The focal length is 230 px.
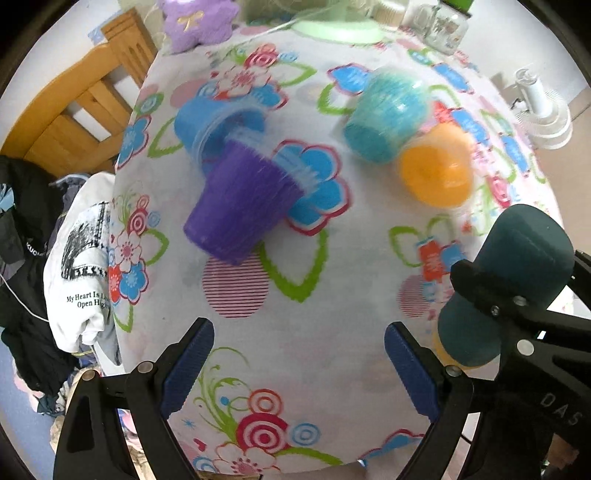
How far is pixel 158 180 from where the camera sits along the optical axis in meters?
0.199

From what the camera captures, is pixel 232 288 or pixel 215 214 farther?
pixel 232 288

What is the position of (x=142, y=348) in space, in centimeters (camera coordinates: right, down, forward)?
(-15.3, 8.9, 17.1)

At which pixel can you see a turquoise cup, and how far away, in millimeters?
(384, 115), 148 millimeters

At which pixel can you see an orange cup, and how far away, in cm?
(435,170), 16.3 cm

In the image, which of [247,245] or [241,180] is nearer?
[241,180]

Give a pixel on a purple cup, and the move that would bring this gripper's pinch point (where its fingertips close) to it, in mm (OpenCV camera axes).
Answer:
[240,206], offset (-35, -66, 4)

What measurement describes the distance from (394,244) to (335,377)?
12.6cm

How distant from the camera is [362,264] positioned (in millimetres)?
185

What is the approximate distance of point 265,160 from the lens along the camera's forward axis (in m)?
0.125

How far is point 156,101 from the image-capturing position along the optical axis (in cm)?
22.0

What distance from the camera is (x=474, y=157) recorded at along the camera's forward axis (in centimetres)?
20.5

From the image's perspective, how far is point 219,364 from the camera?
172mm

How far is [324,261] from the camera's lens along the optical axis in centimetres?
18.6

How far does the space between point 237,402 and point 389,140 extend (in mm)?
256

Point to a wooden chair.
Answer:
[61,136]

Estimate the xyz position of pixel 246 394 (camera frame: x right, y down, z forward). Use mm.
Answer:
(-44, 119, 167)

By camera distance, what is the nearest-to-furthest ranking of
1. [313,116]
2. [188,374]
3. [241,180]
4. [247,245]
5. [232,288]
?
[188,374] → [241,180] → [247,245] → [232,288] → [313,116]

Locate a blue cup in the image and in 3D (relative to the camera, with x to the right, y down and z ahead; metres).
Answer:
(206, 119), at (-0.066, -0.100, 0.132)

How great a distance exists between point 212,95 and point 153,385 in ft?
0.990

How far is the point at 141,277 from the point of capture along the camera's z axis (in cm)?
18.3

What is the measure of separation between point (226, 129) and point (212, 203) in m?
0.055
